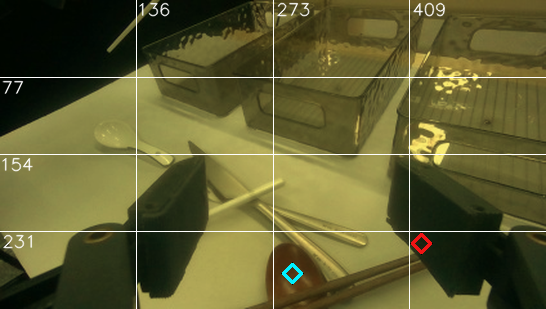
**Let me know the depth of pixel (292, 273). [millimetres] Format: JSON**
{"estimate_mm": 200}

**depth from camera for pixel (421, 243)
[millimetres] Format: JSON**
{"estimate_mm": 81}

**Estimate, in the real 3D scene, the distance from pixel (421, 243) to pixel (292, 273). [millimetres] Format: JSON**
{"estimate_mm": 136}

